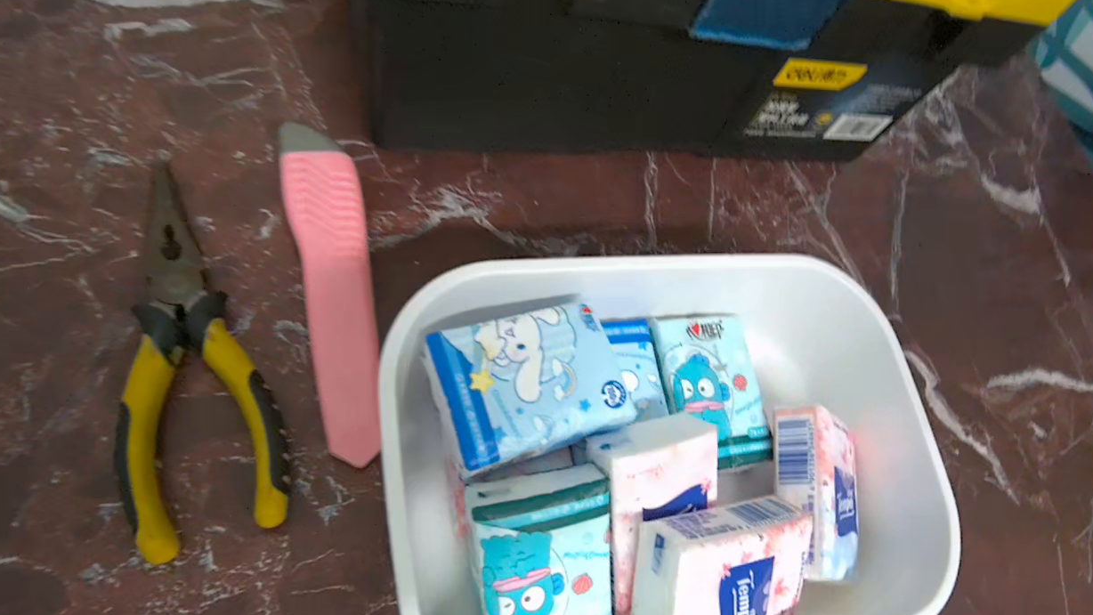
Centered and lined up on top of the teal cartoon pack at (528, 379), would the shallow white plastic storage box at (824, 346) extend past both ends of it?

yes

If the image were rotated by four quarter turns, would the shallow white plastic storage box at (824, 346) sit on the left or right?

right

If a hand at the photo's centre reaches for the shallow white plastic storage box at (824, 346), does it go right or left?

right

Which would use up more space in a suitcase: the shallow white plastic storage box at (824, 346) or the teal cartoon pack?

the shallow white plastic storage box

